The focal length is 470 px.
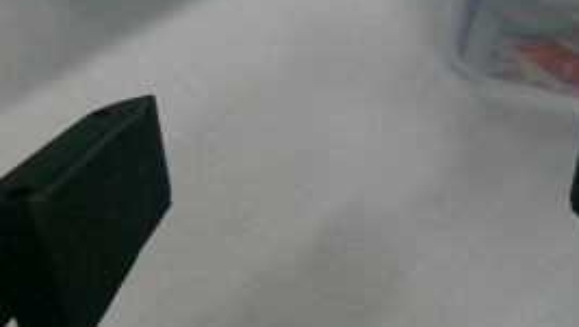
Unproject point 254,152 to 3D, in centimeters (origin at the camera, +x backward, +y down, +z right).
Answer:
(-16.2, -0.4, -1.1)

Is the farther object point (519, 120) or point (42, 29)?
point (42, 29)

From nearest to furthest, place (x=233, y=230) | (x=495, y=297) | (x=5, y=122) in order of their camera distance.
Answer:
(x=495, y=297)
(x=233, y=230)
(x=5, y=122)

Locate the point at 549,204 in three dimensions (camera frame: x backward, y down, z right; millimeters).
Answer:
(-138, 13, 80)

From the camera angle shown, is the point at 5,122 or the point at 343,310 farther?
the point at 5,122

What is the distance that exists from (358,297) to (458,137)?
0.203 ft

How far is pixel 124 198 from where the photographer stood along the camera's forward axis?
8.6 cm

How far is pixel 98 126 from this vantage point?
0.086m

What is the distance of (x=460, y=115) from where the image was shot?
15.6 cm

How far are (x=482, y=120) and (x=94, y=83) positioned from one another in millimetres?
144

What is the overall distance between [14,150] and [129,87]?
0.145 ft

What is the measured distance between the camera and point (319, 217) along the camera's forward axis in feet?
0.485

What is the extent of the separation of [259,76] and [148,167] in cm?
9.0

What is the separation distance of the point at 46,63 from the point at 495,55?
0.568 feet

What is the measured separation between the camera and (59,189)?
70mm

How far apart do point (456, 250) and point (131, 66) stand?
0.448 ft

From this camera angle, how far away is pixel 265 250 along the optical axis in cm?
14.6

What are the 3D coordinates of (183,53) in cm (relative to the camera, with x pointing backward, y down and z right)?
(-18.6, -4.3, -4.1)

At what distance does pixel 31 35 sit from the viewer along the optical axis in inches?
7.93

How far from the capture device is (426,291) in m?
0.133

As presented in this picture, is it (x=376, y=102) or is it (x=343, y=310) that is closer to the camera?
(x=343, y=310)

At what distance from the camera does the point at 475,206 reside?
141 mm

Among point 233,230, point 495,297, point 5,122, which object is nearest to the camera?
point 495,297
